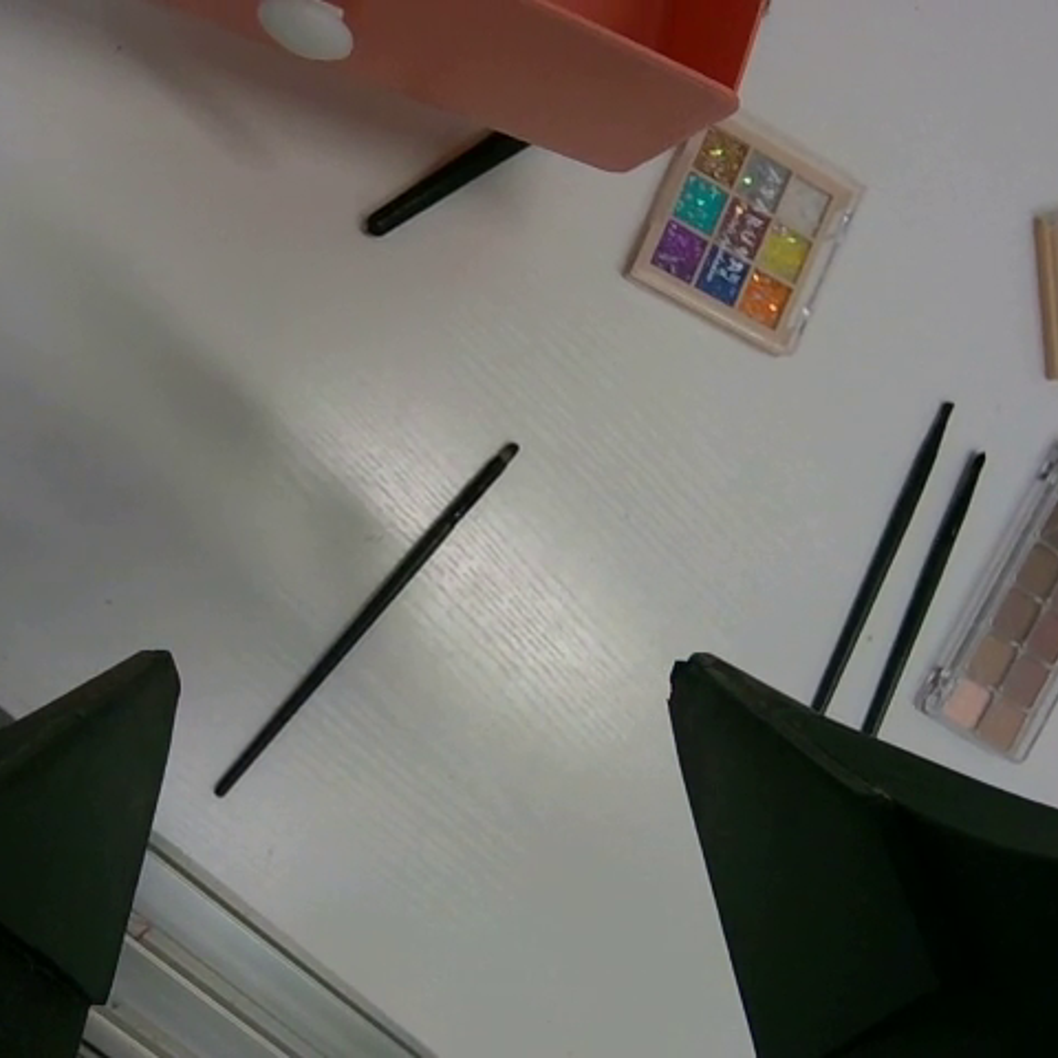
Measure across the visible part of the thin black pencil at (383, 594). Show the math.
Real size ≈ 16.2 cm
Opposite edges: (214, 794), (513, 443)
Size in pixels = √((513 − 214)² + (794 − 443)²) = 461 px
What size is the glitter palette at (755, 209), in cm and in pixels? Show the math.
Real size ≈ 7.4 cm
Opposite edges: (702, 316), (787, 146)
Size in pixels = √((787 − 702)² + (316 − 146)²) = 190 px
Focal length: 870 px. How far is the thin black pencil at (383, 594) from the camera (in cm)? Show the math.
Distance = focal length × real size ÷ size in pixels = 870 × 16.2 ÷ 461 = 30.6 cm
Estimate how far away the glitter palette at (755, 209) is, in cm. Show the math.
Distance = focal length × real size ÷ size in pixels = 870 × 7.4 ÷ 190 = 33.9 cm
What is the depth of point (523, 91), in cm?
20.5
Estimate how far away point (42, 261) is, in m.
0.28
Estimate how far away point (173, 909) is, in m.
0.30
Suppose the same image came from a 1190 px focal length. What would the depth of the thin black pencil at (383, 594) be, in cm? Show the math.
Distance = focal length × real size ÷ size in pixels = 1190 × 16.2 ÷ 461 = 41.8 cm
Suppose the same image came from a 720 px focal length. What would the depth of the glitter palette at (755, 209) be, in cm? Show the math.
Distance = focal length × real size ÷ size in pixels = 720 × 7.4 ÷ 190 = 28.0 cm
